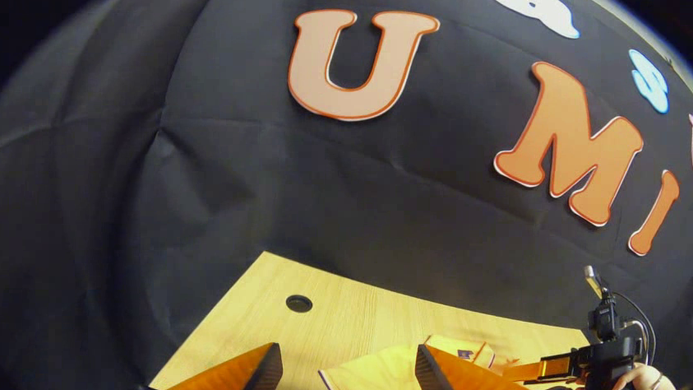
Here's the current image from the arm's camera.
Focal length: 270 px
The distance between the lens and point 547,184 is 44.6 centimetres.
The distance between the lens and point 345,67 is 49.4 centimetres.
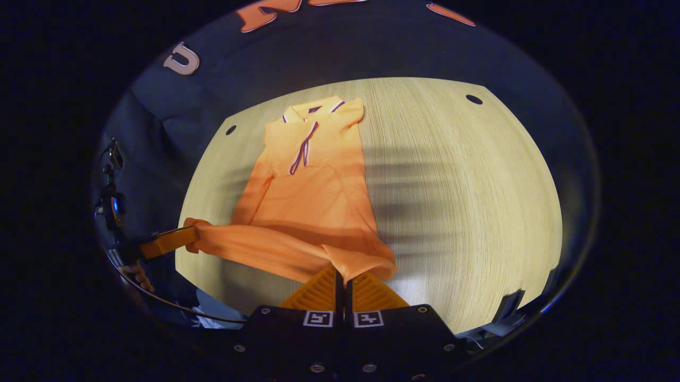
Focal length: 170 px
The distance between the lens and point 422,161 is 27.2 centimetres.
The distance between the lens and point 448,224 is 21.4 centimetres.
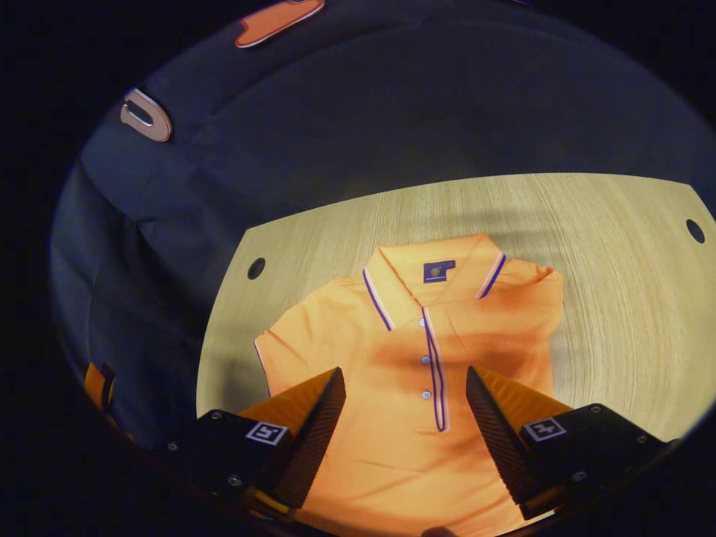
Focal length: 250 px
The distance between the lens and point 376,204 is 39.9 centimetres.
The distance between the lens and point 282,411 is 9.4 centimetres.
